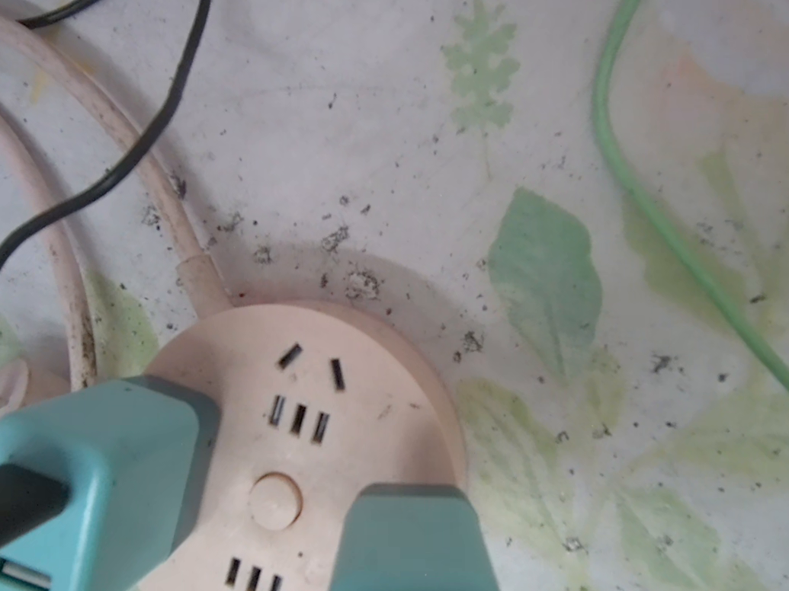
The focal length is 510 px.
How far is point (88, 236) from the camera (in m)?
0.170
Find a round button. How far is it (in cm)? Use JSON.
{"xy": [275, 501], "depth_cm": 13.8}
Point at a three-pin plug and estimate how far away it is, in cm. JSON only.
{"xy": [5, 391], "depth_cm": 15.7}
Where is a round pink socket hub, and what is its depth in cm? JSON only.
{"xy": [319, 372], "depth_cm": 13.4}
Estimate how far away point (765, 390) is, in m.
0.146
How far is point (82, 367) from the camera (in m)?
0.159
